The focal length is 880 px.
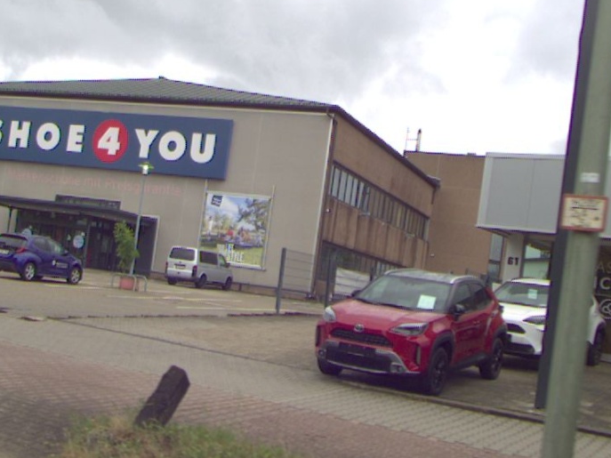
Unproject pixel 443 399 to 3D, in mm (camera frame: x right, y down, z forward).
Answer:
(1768, 2134, 11460)

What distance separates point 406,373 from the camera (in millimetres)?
11436

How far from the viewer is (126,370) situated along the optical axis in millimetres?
10570

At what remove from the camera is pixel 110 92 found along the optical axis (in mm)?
53395

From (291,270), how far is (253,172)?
5.77 meters

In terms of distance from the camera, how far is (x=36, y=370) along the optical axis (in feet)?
31.5

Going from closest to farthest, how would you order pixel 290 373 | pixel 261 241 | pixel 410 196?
pixel 290 373
pixel 261 241
pixel 410 196

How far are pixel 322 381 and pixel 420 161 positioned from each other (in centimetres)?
6151

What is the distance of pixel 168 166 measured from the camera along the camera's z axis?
50358 mm

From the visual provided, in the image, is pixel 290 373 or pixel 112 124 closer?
pixel 290 373

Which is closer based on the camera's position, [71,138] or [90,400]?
[90,400]

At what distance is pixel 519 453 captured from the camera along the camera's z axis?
8.68 metres

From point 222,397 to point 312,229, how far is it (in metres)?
37.8

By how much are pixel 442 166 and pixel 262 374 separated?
61245 mm

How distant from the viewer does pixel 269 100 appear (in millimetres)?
50842

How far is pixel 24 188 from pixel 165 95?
1077 centimetres

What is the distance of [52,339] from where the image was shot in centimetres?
1251

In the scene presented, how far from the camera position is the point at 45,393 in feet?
26.9

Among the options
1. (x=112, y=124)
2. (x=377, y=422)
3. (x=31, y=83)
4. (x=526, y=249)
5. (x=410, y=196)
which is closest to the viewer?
(x=377, y=422)

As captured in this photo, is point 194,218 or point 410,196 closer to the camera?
point 194,218

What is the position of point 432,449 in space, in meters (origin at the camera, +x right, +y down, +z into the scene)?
(1.18, 2.00, 8.28)

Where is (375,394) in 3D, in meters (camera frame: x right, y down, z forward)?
(0.90, 2.07, 11.41)

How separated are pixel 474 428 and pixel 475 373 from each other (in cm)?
486
